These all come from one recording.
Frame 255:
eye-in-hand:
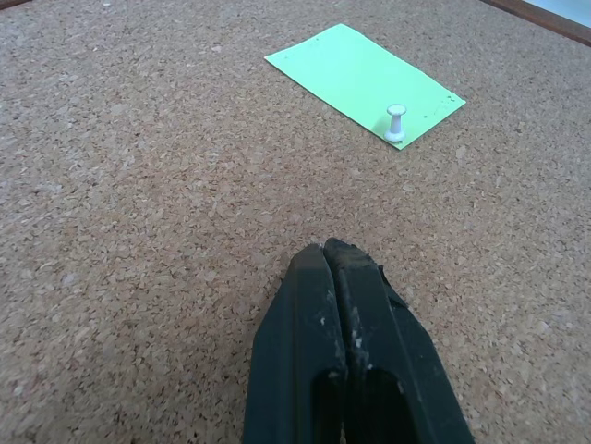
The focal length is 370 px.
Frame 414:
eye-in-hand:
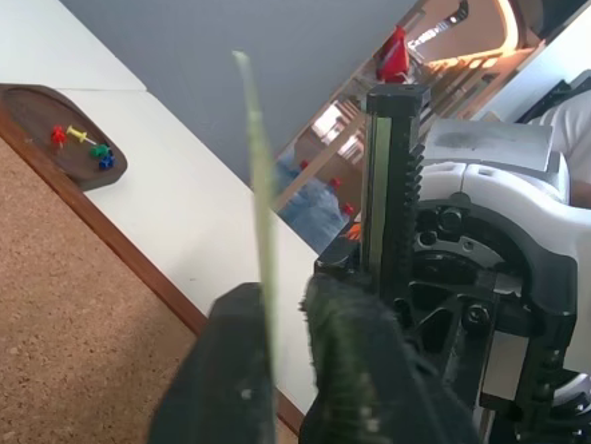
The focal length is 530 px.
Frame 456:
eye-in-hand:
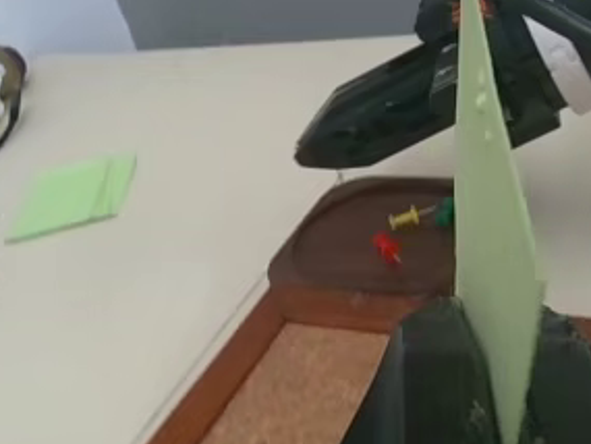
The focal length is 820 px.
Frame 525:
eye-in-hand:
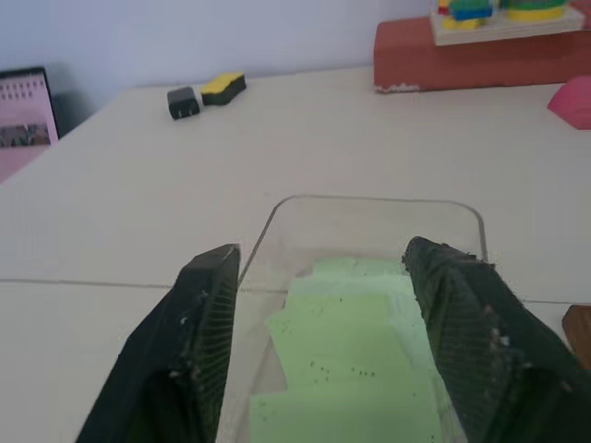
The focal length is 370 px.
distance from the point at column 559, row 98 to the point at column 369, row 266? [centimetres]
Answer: Roughly 33.9 centimeters.
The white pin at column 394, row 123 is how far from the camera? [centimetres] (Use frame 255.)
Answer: Roughly 13.2 centimeters from the viewpoint.
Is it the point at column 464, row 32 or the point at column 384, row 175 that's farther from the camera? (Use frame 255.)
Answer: The more distant is the point at column 464, row 32.
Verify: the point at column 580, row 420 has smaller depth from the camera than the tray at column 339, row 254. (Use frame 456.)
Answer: yes
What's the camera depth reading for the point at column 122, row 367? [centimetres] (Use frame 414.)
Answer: Depth: 22.8 centimeters.
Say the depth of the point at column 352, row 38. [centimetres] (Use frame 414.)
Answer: Roughly 70.3 centimeters.
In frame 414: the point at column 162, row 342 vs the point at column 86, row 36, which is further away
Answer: That would be the point at column 86, row 36.
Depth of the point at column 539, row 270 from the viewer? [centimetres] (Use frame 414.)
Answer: 13.6 centimeters or so.
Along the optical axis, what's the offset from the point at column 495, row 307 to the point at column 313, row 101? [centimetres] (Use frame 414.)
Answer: It's 59.2 centimeters farther away.
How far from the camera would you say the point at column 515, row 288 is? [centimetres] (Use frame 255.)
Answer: Around 10.9 centimeters.
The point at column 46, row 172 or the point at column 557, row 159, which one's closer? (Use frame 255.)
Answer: That's the point at column 46, row 172.
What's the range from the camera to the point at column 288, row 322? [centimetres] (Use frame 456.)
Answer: It's roughly 37.6 centimeters from the lens.
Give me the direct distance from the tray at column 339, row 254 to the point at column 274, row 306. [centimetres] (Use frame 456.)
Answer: The distance is about 3.8 centimeters.
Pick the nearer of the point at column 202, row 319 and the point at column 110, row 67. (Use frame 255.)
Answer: The point at column 202, row 319, it seems.
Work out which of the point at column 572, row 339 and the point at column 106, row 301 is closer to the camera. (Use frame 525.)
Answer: That would be the point at column 572, row 339.
